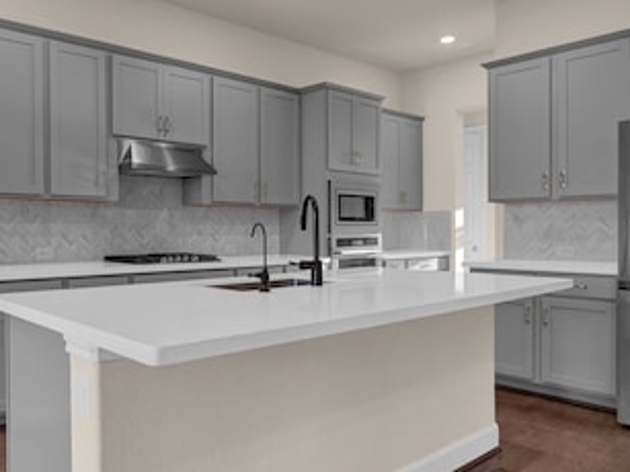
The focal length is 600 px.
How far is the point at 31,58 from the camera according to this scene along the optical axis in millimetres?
3575

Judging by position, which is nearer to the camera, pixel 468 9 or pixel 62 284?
pixel 62 284

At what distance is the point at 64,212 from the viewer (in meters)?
4.03

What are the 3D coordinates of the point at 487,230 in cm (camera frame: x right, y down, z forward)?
(174, -4, 670)

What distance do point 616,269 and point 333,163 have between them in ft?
7.57

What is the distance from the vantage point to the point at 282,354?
6.55ft

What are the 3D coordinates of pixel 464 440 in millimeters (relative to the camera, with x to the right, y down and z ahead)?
(684, 974, 2978)

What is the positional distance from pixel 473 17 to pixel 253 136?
2121mm

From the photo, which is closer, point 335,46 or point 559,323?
point 559,323

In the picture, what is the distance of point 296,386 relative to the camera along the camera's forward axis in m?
2.06

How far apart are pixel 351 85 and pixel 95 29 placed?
3035mm

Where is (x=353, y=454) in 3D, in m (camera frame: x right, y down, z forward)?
(0.13, 0.84, 2.32)

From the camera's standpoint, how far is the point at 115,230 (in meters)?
4.35

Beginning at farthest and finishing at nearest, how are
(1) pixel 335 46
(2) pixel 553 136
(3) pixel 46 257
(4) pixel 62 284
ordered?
(1) pixel 335 46 > (2) pixel 553 136 > (3) pixel 46 257 > (4) pixel 62 284

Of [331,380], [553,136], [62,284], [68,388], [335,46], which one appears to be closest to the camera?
[68,388]

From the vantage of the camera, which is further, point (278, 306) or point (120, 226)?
point (120, 226)

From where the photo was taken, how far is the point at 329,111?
5.40 metres

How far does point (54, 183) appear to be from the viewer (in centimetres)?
369

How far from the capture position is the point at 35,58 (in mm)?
3597

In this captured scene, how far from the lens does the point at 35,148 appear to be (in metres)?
3.59

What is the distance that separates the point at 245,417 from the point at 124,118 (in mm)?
2864

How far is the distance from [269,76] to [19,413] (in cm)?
427

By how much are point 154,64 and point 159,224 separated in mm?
1238
